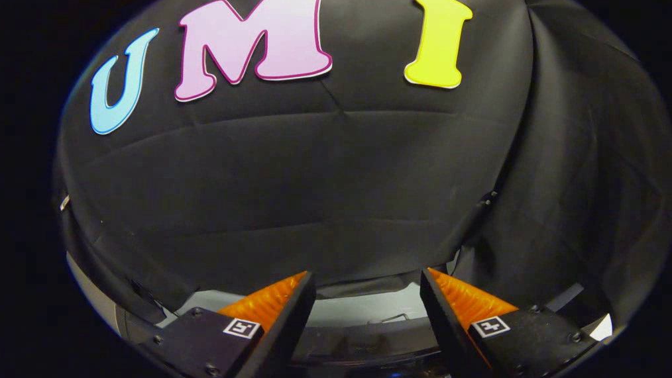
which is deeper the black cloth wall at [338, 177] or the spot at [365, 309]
Probably the spot at [365, 309].
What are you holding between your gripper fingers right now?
Nothing, the gripper is empty.
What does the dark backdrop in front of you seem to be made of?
It seems to be made of fabric, with visible creases and folds.
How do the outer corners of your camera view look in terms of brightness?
The outer corners are very dark, almost completely black.
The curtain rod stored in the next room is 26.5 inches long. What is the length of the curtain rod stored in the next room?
26.5 inches
